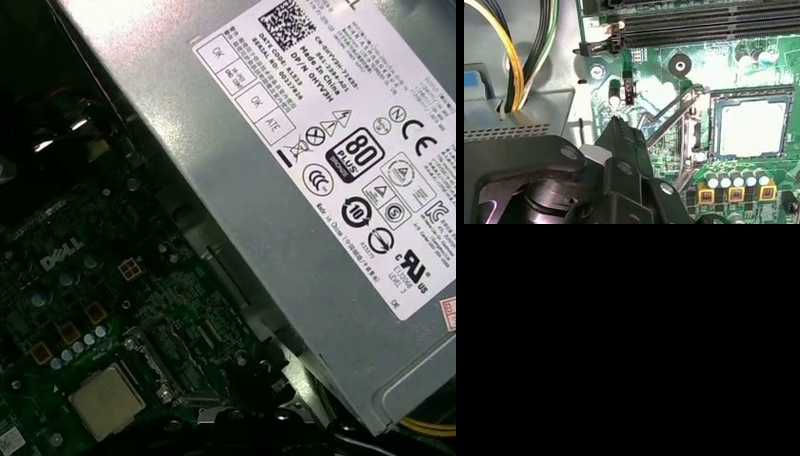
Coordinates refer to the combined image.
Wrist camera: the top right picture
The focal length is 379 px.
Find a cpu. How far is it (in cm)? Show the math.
Pixel: (750, 128)
Edge pixels: (715, 127), (784, 124)
Size in pixels = √((784 - 715)² + (127 - 124)²) = 69 px
Real size ≈ 3.7 cm
Depth = focal length × real size / size in pixels = 379 × 3.7 / 69 = 20.3 cm
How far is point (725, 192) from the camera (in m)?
0.23
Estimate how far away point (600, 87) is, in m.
0.21
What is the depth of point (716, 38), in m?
0.18
